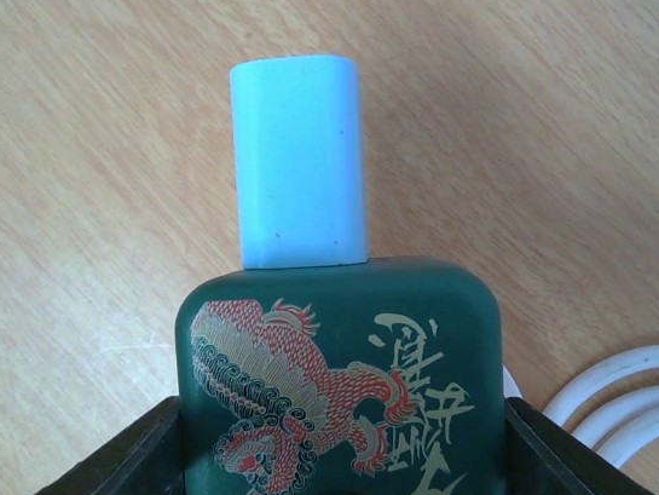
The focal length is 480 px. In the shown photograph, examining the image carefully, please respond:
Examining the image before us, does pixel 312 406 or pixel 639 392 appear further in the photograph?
pixel 639 392

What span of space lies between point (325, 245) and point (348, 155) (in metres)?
0.02

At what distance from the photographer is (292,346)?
3.08 inches

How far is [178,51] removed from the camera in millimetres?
170

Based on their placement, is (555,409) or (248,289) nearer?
(248,289)

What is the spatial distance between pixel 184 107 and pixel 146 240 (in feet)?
0.16

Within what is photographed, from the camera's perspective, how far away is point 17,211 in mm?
179

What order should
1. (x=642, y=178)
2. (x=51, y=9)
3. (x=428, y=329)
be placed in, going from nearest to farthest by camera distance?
(x=428, y=329) < (x=642, y=178) < (x=51, y=9)

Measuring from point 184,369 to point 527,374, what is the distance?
0.397ft

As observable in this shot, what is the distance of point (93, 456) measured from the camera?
70 mm

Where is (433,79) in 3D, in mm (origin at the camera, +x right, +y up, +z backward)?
(35, 56, -159)

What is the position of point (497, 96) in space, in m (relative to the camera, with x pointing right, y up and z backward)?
(0.056, 0.050, -0.156)

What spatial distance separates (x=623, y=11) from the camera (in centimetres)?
15.1

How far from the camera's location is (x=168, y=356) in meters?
0.17

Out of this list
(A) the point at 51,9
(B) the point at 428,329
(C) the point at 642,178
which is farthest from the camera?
(A) the point at 51,9

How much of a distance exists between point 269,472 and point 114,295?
4.73 inches

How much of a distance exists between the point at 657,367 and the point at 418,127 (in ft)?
0.36

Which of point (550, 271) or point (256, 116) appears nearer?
point (256, 116)

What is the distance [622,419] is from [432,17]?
14.7 cm

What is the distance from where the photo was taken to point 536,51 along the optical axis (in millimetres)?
154

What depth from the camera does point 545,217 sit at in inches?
6.12

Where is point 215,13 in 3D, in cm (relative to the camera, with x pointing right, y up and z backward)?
(-4.0, 8.2, -16.8)

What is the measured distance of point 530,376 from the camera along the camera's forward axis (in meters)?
0.16
